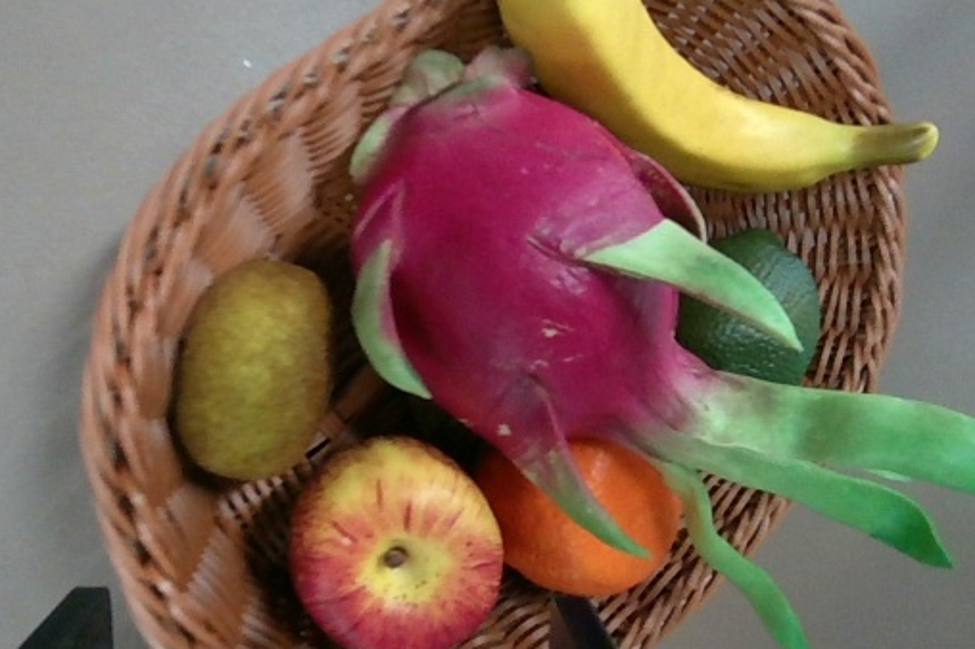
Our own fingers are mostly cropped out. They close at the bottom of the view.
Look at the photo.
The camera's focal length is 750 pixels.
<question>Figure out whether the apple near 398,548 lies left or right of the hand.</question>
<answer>Right</answer>
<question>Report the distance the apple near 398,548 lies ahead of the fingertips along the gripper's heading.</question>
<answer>~0.067 meters</answer>
